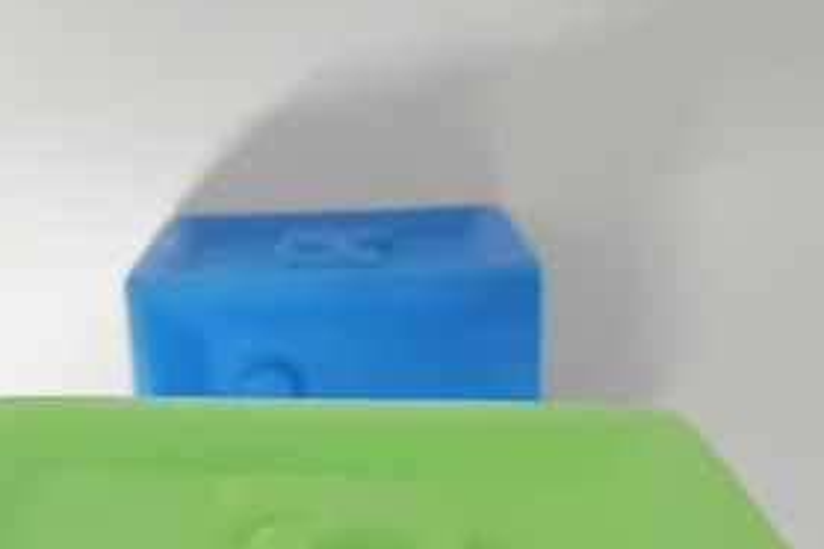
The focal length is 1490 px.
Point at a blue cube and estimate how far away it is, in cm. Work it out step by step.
Pixel: (412, 302)
Edges: (128, 301), (538, 301)
Size in pixels = 538 − 128 = 410 px
Physical size ≈ 5.3 cm
Depth = focal length × physical size ÷ size in pixels = 1490 × 5.3 ÷ 410 = 19.3 cm
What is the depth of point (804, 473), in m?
0.252
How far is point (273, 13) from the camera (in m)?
0.231
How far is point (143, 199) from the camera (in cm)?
23.9
